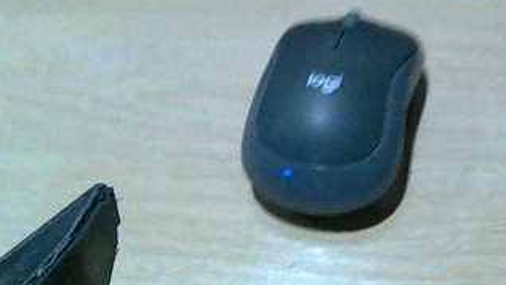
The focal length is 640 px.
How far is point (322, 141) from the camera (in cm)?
21.6
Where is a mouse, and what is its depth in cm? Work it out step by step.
Position in the image: (335, 117)
Endpoints: (254, 91), (407, 140)
Size in pixels = √((407 − 254)² + (140 − 91)²) = 161 px
Real size ≈ 5.9 cm
Distance = focal length × real size ÷ size in pixels = 640 × 5.9 ÷ 161 = 23.5 cm
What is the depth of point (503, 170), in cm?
23.9
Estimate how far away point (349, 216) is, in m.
0.228
